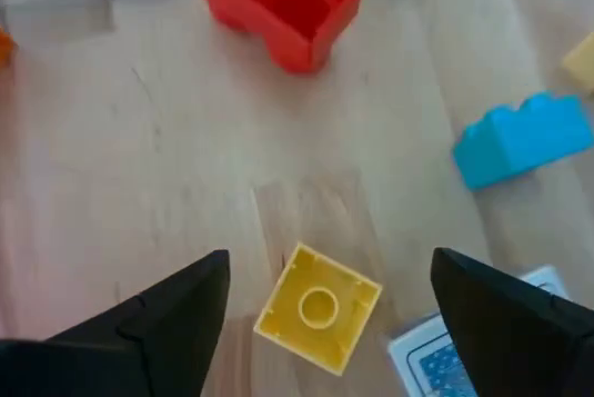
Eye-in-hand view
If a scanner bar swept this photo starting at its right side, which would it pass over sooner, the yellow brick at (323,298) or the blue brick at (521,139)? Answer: the blue brick
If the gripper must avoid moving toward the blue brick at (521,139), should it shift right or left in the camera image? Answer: left
